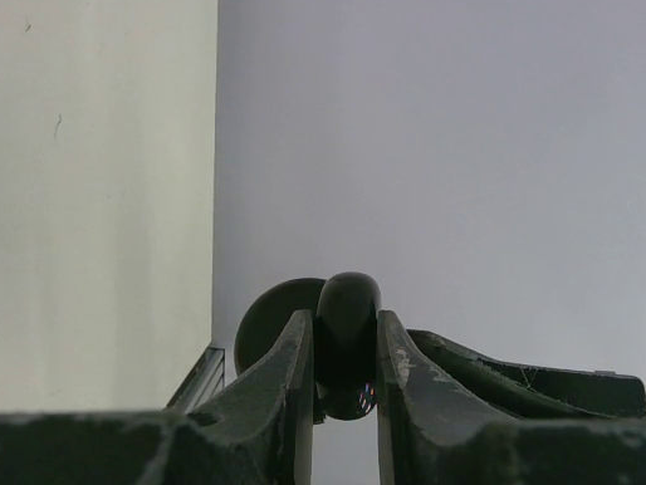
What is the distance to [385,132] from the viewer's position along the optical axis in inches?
28.52

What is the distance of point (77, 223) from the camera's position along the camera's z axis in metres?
0.351

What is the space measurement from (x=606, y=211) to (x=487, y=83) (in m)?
0.266

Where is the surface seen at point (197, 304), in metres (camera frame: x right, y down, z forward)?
(-0.167, 0.084, 0.667)

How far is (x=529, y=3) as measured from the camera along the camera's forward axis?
2.201 feet

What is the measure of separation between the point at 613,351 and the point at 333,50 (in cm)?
64.5

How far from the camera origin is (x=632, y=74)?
0.676 meters

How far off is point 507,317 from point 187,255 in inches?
19.41

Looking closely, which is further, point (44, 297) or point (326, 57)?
point (326, 57)

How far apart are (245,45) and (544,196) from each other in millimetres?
493

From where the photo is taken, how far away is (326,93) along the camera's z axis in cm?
72.1

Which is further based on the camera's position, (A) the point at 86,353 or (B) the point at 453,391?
(A) the point at 86,353

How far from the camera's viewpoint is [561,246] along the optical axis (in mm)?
731

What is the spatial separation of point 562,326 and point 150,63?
68.6 centimetres

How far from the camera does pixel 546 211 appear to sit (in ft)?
2.374

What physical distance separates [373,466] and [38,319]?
0.618 m

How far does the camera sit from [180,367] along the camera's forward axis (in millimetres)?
612

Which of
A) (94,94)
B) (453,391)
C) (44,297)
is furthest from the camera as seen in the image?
(94,94)

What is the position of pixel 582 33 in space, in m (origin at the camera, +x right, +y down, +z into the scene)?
(0.367, -0.297, 0.672)

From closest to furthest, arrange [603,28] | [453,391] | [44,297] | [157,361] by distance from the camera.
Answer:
[453,391] < [44,297] < [157,361] < [603,28]

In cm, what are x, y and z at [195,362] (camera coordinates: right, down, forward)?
(-17.3, 16.4, 67.5)

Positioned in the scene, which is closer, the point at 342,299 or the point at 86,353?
the point at 342,299

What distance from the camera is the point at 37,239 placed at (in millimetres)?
307
